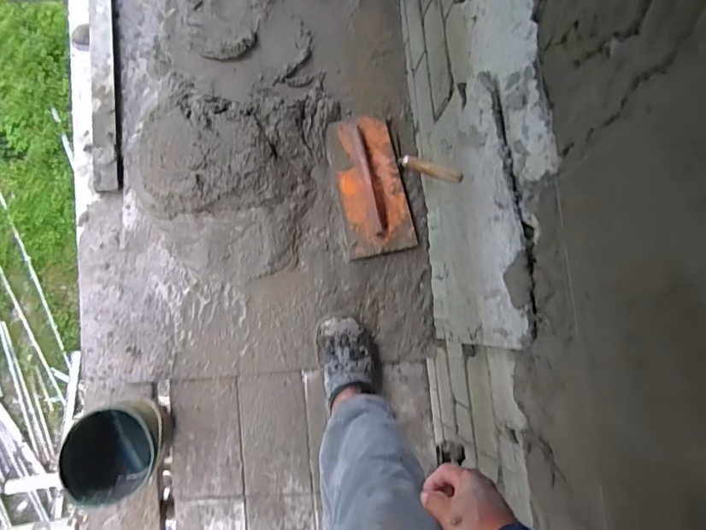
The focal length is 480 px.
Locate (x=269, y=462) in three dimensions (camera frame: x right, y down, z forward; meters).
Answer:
(-0.194, 0.458, 1.117)

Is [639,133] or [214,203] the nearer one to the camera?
[639,133]

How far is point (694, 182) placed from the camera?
0.609 metres

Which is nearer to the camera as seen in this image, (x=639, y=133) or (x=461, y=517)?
(x=461, y=517)

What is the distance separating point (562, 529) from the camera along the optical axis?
1.038m

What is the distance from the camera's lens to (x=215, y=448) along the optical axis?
3.621 ft

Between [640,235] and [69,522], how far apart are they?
1301 mm

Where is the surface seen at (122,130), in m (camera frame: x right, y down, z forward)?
(-0.549, -0.321, 1.146)

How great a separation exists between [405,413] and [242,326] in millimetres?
440

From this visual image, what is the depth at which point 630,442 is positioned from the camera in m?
0.778

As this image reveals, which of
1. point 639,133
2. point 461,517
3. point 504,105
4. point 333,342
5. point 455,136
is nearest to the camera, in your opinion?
point 461,517

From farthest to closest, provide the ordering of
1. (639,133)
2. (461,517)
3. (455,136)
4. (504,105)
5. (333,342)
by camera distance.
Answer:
1. (455,136)
2. (504,105)
3. (333,342)
4. (639,133)
5. (461,517)

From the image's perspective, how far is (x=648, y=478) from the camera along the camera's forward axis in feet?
2.432

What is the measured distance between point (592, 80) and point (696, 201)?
0.307 m

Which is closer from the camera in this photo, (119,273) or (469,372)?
(119,273)

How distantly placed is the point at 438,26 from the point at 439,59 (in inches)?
4.51

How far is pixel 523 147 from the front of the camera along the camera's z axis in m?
1.118

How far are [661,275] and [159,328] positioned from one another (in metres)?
0.980

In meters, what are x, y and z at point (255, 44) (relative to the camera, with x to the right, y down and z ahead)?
(-0.247, -0.557, 1.211)

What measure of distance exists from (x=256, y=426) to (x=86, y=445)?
0.351m

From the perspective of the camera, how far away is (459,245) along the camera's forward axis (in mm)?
1622

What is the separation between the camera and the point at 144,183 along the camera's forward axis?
1.110 m

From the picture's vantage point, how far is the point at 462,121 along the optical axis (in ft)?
4.818
